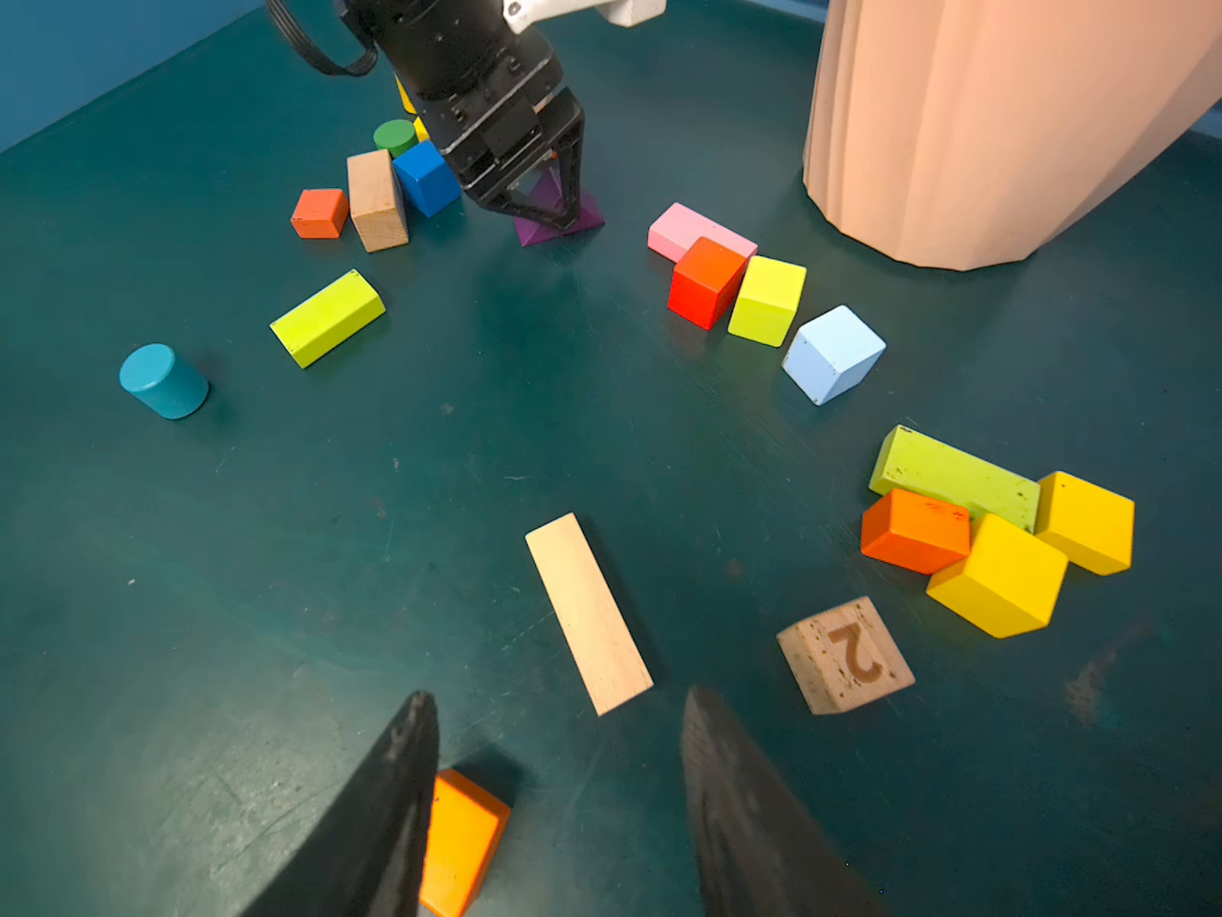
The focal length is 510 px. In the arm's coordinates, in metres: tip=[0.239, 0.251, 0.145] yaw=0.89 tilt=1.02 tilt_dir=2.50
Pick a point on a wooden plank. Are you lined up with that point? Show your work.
Wooden plank: at (603, 647)
Spot straight below the gripper: (572, 752)
Gap right in the image ≈ 0.014 m
Gap up in the image ≈ 0.034 m
Image right, in the arm's axes = (cos(yaw), sin(yaw)) = (cos(0.89), sin(0.89)) = (0.629, 0.777)
Image up, in the arm's axes = (-sin(yaw), cos(yaw)) = (-0.777, 0.629)
Move = gap right · image right + gap up · image up = 0.014 · (0.629, 0.777) + 0.034 · (-0.777, 0.629) = (-0.018, 0.032) m
Goal = tip + move = (0.239, 0.251) + (-0.018, 0.032) = (0.221, 0.283) m
Length of the move = √((-0.018)² + 0.032²) = 0.037 m
Lined up (within 0.02 m)? 0.037 ≥ 0.02, so no
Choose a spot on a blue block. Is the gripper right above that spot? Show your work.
Blue block: at (165, 383)
Spot straight below the gripper: (572, 752)
Gap right in the image ≈ -0.220 m
Gap up in the image ≈ 0.157 m
Image right, in the arm's axes = (cos(yaw), sin(yaw)) = (cos(0.89), sin(0.89)) = (0.629, 0.777)
Image up, in the arm's axes = (-sin(yaw), cos(yaw)) = (-0.777, 0.629)
Move = gap right · image right + gap up · image up = -0.220 · (0.629, 0.777) + 0.157 · (-0.777, 0.629) = (-0.260, -0.072) m
Goal = tip + move = (0.239, 0.251) + (-0.260, -0.072) = (-0.021, 0.179) m
Length of the move = √((-0.260)² + (-0.072)²) = 0.270 m
Lined up (within 0.02 m)? 0.270 ≥ 0.02, so no
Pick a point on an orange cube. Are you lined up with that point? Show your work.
Orange cube: at (913, 529)
Spot straight below the gripper: (572, 752)
Gap right in the image ≈ 0.143 m
Gap up in the image ≈ 0.075 m
Image right, in the arm's axes = (cos(yaw), sin(yaw)) = (cos(0.89), sin(0.89)) = (0.629, 0.777)
Image up, in the arm's axes = (-sin(yaw), cos(yaw)) = (-0.777, 0.629)
Move = gap right · image right + gap up · image up = 0.143 · (0.629, 0.777) + 0.075 · (-0.777, 0.629) = (0.032, 0.158) m
Goal = tip + move = (0.239, 0.251) + (0.032, 0.158) = (0.271, 0.409) m
Length of the move = √(0.032² + 0.158²) = 0.161 m
Lined up (within 0.02 m)? 0.161 ≥ 0.02, so no
